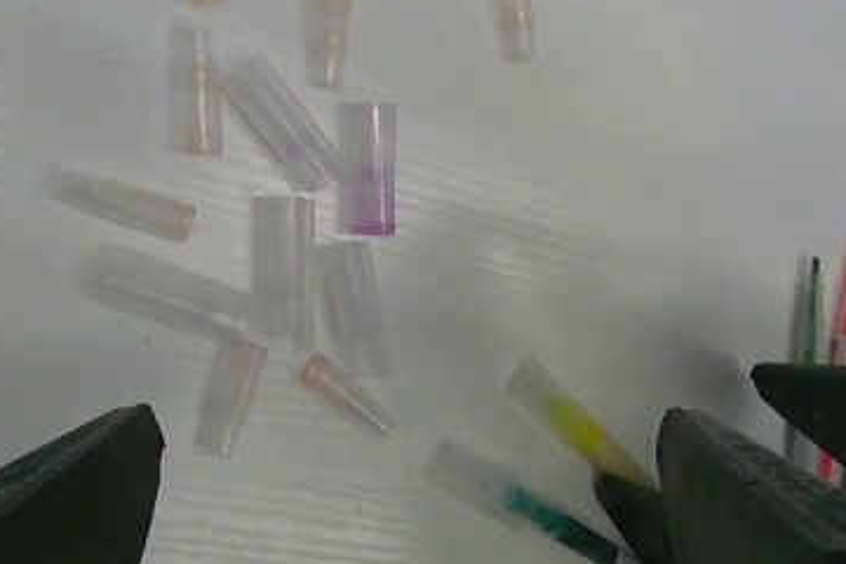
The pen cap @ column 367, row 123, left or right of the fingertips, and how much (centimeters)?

1.6 to the left

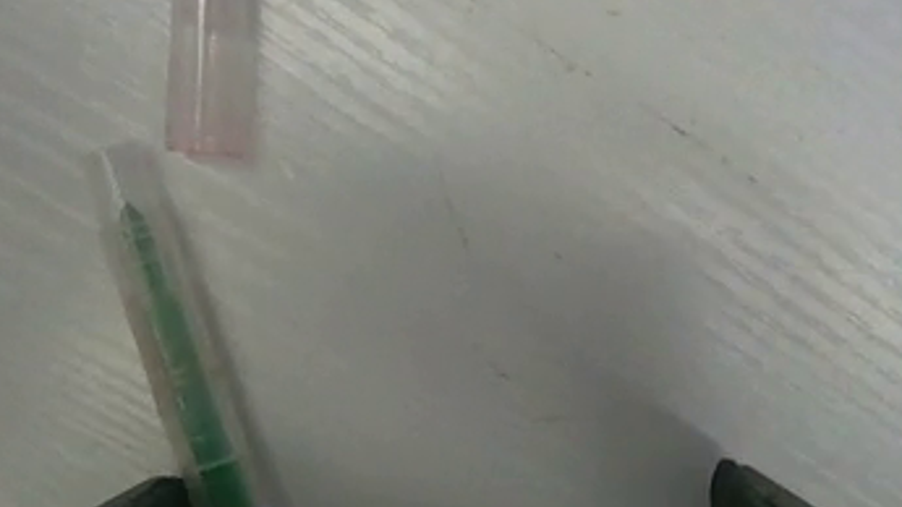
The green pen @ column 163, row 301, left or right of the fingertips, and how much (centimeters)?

3.9 to the left

